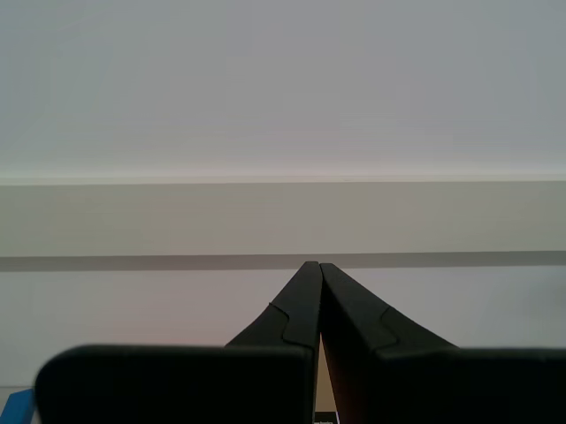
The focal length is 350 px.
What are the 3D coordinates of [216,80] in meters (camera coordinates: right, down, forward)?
(-0.039, -0.076, 0.203)

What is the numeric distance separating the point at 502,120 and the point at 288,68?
0.134 meters

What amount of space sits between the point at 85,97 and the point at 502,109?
24.8 centimetres

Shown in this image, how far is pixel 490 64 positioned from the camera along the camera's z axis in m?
0.200

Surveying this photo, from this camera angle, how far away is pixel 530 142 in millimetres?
215

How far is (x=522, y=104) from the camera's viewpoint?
0.208 metres

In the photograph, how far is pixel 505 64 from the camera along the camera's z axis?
0.657 feet

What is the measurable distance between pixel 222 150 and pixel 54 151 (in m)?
0.102

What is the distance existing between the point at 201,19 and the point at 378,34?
99 millimetres

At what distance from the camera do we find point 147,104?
0.676 ft

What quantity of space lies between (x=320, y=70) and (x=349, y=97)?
0.077 ft

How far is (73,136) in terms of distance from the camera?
0.209m

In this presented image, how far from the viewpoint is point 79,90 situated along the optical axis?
20.1 cm

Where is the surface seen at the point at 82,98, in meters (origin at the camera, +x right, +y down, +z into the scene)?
(-0.117, -0.066, 0.203)

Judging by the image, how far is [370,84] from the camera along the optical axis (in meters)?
0.205

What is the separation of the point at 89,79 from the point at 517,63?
24.7 cm

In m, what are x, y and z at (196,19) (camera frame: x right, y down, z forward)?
(-0.047, -0.106, 0.191)

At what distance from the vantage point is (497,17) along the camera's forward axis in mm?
192
